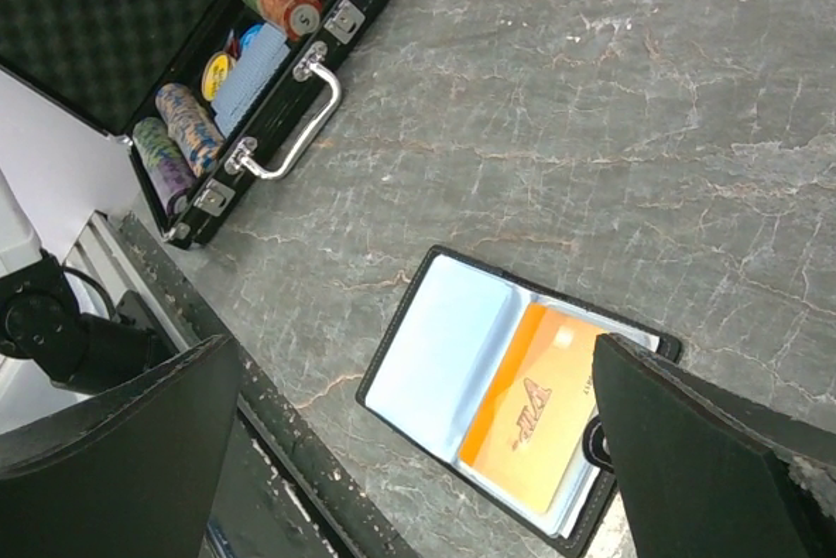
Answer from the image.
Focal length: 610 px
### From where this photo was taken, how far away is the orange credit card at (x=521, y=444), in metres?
Around 0.280 m

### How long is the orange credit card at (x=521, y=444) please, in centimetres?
Around 8.6 cm

